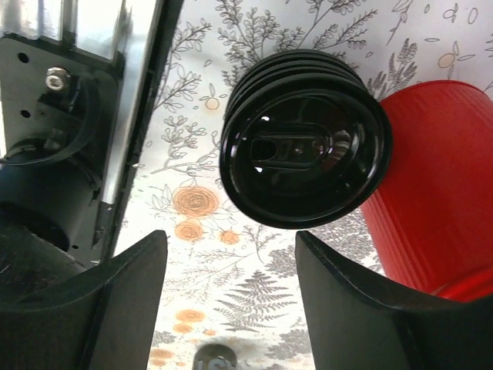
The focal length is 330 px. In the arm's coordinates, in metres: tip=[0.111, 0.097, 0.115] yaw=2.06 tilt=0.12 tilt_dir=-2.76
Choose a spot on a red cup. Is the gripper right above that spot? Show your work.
Red cup: at (463, 207)
Spot straight below the gripper: (232, 176)
Error right in the image ~ 0.104 m
Error up in the image ~ 0.008 m, ignoring height (the point only appears below the landing spot because of the viewpoint)
Image right, in the arm's axes = (cos(yaw), sin(yaw)) = (cos(2.06), sin(2.06)) = (-0.470, 0.883)
Image up, in the arm's axes = (-sin(yaw), cos(yaw)) = (-0.883, -0.470)
Move = error right * image right + error up * image up = 0.104 * (-0.470, 0.883) + 0.008 * (-0.883, -0.470) = (-0.056, 0.088) m
Target = tip + move = (0.111, 0.097) + (-0.056, 0.088) = (0.055, 0.185) m
Distance to move = sqrt((-0.056)**2 + 0.088**2) = 0.104 m
Lined up (within 0.02 m)? 0.104 >= 0.02, so no
